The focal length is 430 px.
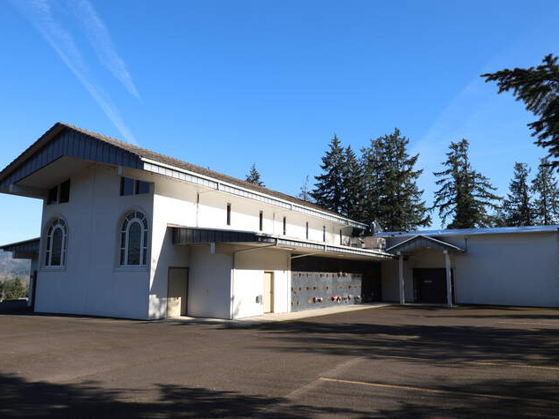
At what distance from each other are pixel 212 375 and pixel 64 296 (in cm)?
1441

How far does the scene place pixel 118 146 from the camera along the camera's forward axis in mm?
16001

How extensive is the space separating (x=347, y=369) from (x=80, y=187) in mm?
16040

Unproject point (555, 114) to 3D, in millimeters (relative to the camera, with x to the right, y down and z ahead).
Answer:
(4485, -1548, 7101)

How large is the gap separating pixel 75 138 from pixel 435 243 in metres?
19.7

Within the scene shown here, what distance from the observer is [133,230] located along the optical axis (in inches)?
688

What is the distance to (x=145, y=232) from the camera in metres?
17.1

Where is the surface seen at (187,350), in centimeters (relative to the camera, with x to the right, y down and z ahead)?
(-213, 327, 993)

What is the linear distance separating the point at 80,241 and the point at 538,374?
1757 centimetres

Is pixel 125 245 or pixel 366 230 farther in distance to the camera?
pixel 366 230

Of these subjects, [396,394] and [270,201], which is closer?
[396,394]

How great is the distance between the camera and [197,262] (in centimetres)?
1806

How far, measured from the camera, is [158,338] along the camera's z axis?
38.7 ft

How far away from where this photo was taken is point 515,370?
7.75 meters

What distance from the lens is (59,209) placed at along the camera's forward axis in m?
20.1

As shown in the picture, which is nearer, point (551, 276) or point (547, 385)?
point (547, 385)

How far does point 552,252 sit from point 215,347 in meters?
22.5

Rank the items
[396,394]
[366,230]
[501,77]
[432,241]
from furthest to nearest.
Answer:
[366,230] > [432,241] > [501,77] > [396,394]

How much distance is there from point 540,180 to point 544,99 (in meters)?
51.3

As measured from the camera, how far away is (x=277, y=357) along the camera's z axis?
9064 millimetres

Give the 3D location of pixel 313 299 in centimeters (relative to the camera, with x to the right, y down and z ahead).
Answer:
(183, 480, 2297)

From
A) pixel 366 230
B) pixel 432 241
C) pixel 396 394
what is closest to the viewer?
pixel 396 394

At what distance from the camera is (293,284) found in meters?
21.3
